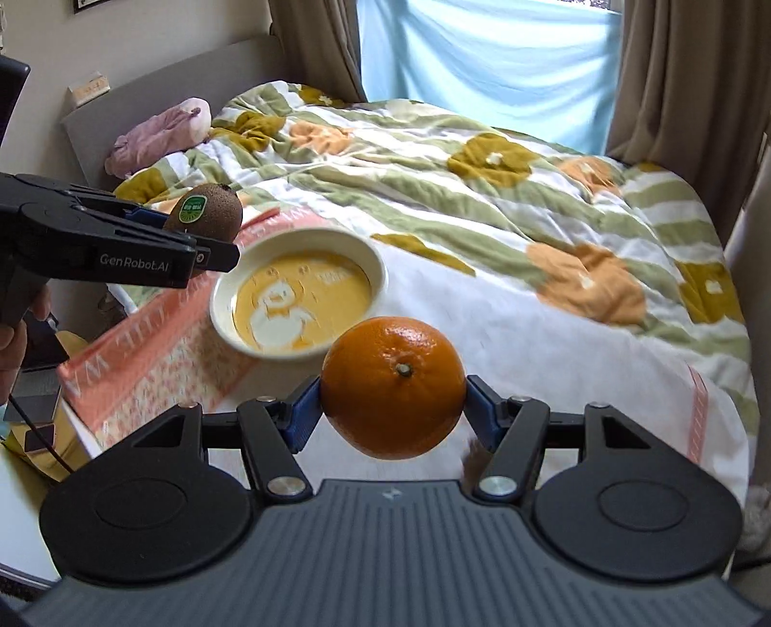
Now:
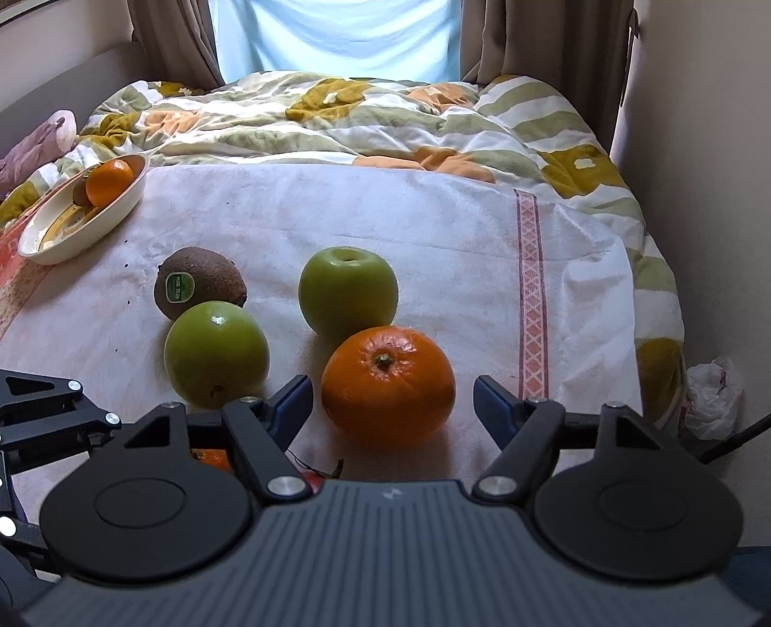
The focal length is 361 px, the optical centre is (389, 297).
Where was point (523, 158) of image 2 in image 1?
[668, 276]
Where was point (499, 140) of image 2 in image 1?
[650, 251]
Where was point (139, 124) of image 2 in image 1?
[283, 132]
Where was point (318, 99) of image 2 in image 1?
[480, 155]
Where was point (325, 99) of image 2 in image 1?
[489, 158]
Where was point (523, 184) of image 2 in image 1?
[666, 306]
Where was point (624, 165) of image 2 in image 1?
[735, 270]
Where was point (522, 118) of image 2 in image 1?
[664, 218]
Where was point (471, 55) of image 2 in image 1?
[620, 131]
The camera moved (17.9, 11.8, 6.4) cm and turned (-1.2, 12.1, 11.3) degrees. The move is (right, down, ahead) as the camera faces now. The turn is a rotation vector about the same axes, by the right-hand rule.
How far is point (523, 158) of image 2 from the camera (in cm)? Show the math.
Same point in image 1: (668, 276)
Lens distortion: too large to triangulate
Depth ≈ 67.1 cm
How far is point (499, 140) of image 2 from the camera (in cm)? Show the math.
Same point in image 1: (650, 251)
Lens distortion: too large to triangulate
Depth ≈ 70.9 cm
